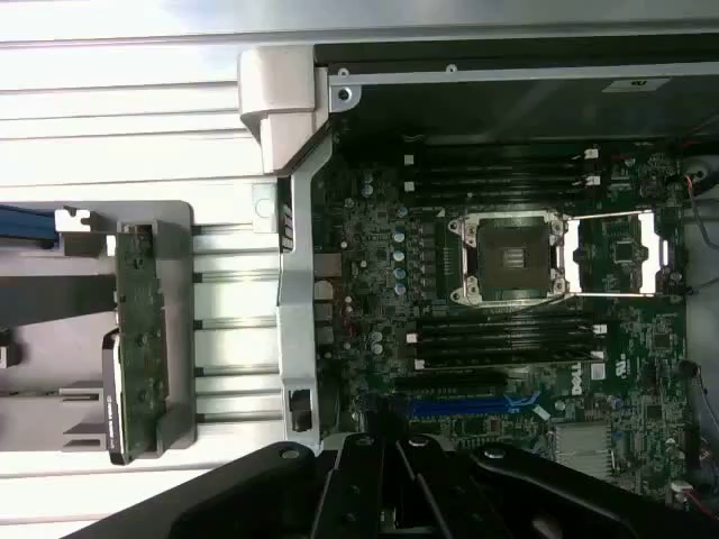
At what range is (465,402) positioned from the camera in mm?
356

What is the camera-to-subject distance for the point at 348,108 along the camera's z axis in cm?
20.5

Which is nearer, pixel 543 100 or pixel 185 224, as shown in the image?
pixel 543 100

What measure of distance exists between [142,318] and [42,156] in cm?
18.2

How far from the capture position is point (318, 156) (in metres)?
0.217

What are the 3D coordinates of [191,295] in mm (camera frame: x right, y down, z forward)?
(-140, 18, 371)

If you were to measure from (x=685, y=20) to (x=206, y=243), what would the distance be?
44.4 cm

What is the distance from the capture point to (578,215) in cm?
35.5

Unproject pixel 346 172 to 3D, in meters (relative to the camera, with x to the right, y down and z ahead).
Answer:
(-0.009, -0.082, 0.353)

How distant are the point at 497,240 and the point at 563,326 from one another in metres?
0.088

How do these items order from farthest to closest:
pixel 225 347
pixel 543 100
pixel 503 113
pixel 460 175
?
1. pixel 225 347
2. pixel 460 175
3. pixel 503 113
4. pixel 543 100

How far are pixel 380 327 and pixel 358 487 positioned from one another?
0.272 meters

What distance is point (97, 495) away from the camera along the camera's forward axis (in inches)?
14.80

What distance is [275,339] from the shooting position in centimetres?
37.4

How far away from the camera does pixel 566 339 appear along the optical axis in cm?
35.7

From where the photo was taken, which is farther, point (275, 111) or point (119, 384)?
point (119, 384)

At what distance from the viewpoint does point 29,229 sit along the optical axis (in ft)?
0.979

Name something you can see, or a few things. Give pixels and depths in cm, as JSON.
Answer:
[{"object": "motherboard", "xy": [504, 337], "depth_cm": 35.6}, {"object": "gpu", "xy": [137, 337], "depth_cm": 30.7}]
